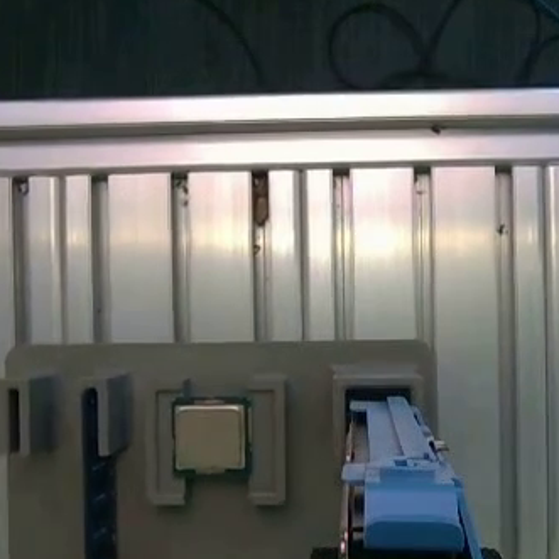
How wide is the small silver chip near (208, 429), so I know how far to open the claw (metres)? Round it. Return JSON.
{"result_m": 0.03}

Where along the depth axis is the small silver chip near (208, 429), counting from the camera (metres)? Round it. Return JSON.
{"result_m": 0.31}

